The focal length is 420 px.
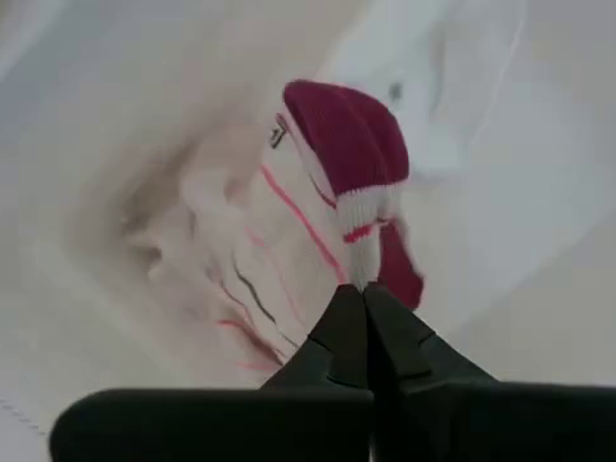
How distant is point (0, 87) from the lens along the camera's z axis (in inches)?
11.02

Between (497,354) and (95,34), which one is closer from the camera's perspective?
(95,34)

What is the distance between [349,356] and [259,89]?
25.7 cm

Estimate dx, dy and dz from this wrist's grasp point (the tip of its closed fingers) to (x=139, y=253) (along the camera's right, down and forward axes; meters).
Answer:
(-0.130, -0.003, 0.183)

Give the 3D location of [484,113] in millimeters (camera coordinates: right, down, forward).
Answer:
(131, -87, 306)

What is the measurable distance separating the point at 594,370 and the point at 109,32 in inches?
17.59

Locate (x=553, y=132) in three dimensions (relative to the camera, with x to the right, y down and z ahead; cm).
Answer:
(18.8, -7.5, 31.5)

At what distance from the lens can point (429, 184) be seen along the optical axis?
0.308m

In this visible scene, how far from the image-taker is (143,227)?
0.956 feet

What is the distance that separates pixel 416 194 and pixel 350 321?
242mm

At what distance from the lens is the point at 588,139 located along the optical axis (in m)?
0.317

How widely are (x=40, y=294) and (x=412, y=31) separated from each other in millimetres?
318

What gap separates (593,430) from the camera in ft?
0.113

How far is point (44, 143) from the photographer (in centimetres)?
28.4

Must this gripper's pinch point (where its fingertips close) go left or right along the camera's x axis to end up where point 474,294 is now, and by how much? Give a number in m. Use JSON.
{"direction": "right", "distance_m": 0.117}

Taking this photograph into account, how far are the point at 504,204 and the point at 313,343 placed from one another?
29.3 cm

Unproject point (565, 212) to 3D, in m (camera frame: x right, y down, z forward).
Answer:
(0.202, -0.015, 0.322)

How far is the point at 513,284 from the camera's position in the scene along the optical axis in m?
0.320

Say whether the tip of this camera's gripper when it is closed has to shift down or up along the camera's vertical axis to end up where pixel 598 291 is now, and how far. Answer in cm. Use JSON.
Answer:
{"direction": "down", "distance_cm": 3.0}

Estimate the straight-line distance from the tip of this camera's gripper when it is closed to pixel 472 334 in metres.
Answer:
0.248

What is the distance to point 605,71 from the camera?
1.014 feet

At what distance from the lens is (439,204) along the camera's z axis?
0.314 m

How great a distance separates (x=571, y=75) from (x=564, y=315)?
18.5 cm
